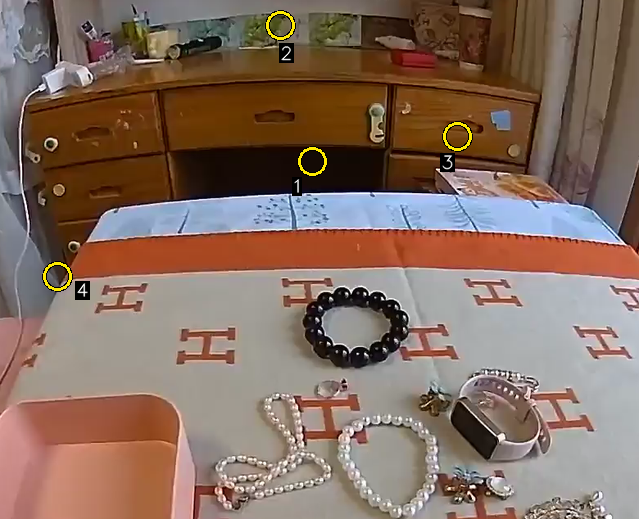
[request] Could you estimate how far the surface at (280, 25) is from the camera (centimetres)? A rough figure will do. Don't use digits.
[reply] One hundred forty-eight centimetres
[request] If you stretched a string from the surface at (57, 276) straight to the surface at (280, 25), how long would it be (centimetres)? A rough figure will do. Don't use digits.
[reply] One hundred one centimetres
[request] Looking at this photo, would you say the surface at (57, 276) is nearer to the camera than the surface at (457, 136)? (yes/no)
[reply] No
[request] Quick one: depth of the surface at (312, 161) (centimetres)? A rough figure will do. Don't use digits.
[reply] One hundred eighteen centimetres
